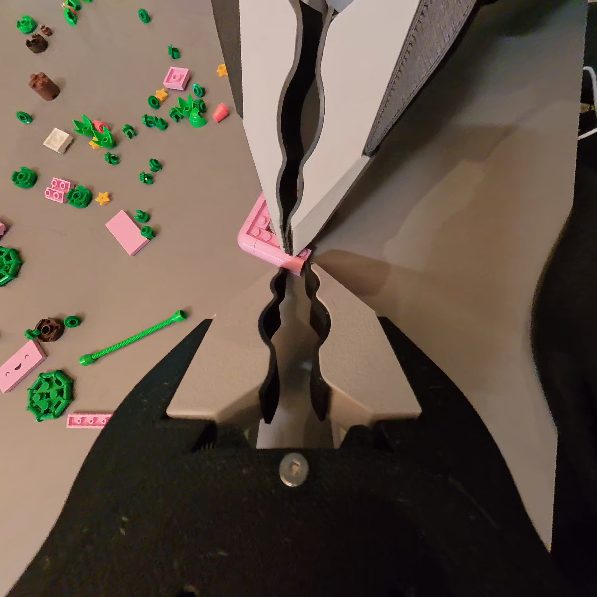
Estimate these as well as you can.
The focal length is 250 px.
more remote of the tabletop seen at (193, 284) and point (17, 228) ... point (17, 228)
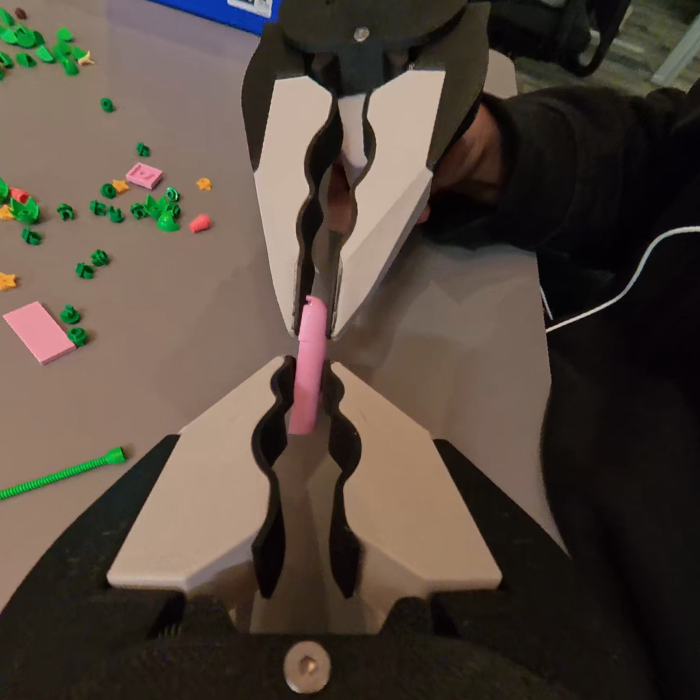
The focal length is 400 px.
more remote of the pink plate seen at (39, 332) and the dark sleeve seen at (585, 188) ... the dark sleeve
